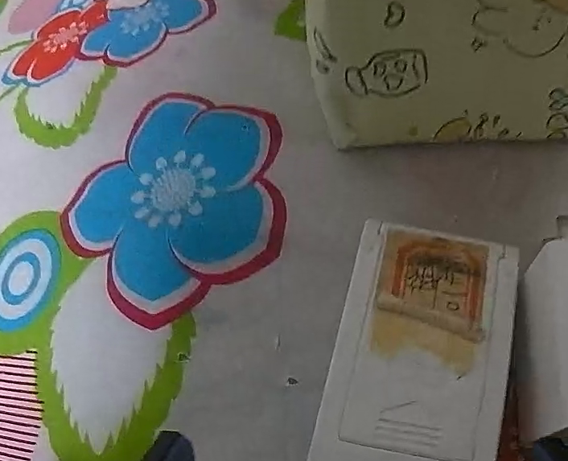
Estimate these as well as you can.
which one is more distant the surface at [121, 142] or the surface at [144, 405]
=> surface at [121, 142]
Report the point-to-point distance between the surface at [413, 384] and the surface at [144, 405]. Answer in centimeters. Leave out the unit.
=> 7.8
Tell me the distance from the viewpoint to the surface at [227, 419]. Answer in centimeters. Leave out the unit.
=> 12.9
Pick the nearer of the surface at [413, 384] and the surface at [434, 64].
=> surface at [413, 384]
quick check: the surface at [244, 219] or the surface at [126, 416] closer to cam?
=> surface at [126, 416]
